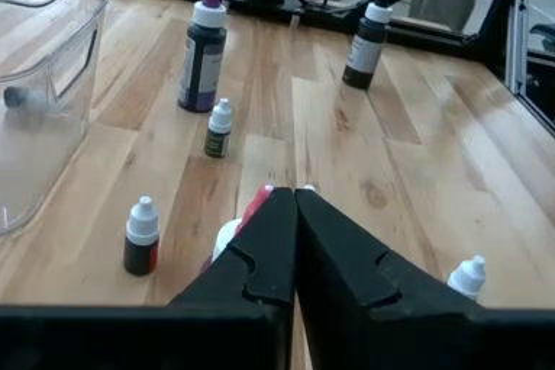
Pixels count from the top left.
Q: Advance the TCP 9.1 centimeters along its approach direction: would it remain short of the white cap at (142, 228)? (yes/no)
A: yes
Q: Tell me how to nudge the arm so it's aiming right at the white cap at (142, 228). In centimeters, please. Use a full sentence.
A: In its own frame, the gripper should go toward the white cap at (142, 228) by 7.2 centimeters left and 7.8 centimeters down.
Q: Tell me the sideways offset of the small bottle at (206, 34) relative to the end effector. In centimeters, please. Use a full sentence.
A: The lateral offset of the small bottle at (206, 34) from the gripper fingertips is 5.4 centimeters left.
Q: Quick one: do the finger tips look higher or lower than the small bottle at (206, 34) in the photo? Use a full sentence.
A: In the photo, the finger tips appear lower than the small bottle at (206, 34).
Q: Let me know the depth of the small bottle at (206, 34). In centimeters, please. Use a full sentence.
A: The small bottle at (206, 34) is at a depth of 39.5 centimeters.
